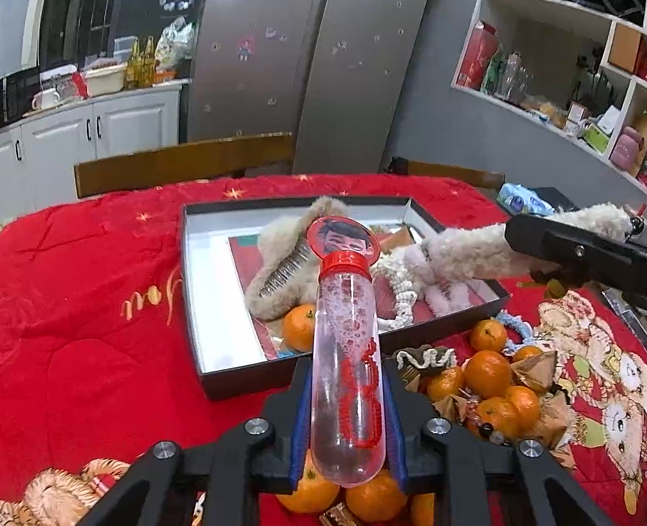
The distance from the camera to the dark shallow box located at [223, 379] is 18.1cm.
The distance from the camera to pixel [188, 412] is 18.3cm.
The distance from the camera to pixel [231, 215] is 34.1cm.
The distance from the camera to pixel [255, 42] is 88.6cm.
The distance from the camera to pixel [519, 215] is 12.0cm.
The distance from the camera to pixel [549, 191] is 72.3cm.
